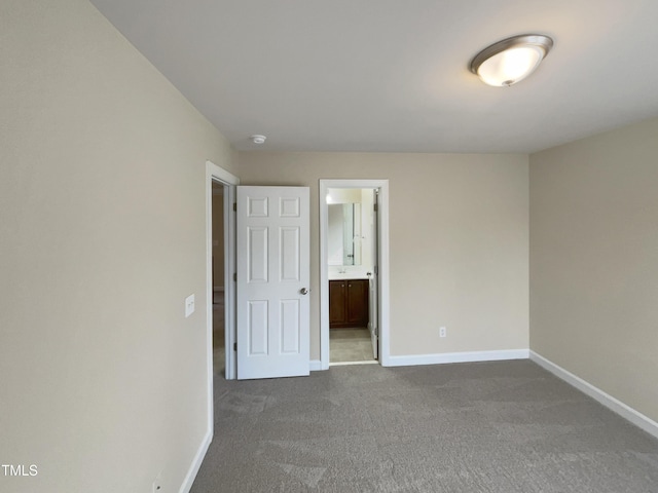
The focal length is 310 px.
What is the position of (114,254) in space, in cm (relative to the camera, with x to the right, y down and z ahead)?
(-80, 3, 114)

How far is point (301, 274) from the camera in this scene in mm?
3170

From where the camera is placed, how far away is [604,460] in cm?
201

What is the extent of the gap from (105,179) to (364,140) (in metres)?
2.16

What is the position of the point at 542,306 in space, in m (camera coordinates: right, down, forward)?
(2.34, 0.66, 3.35)

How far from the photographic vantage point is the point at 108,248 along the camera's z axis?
3.62 ft

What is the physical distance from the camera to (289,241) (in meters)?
3.14

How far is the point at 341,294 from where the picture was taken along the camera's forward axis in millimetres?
4684

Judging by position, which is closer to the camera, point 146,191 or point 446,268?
point 146,191

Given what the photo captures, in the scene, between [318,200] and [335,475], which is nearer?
[335,475]

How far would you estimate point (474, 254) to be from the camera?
3467mm

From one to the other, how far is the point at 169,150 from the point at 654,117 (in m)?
3.28

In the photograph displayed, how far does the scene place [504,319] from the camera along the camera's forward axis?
3.53m

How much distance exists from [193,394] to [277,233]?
162cm

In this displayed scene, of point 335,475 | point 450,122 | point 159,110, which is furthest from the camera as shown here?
point 450,122

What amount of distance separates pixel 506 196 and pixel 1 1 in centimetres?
392

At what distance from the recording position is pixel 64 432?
0.90 meters

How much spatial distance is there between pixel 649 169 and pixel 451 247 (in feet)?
5.38

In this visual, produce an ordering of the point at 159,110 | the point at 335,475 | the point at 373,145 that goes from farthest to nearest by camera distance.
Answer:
1. the point at 373,145
2. the point at 335,475
3. the point at 159,110

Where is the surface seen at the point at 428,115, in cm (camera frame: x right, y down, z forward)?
(70, -92, 215)

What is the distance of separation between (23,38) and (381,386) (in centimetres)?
318

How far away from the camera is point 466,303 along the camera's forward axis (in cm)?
347

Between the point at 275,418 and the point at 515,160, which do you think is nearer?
the point at 275,418
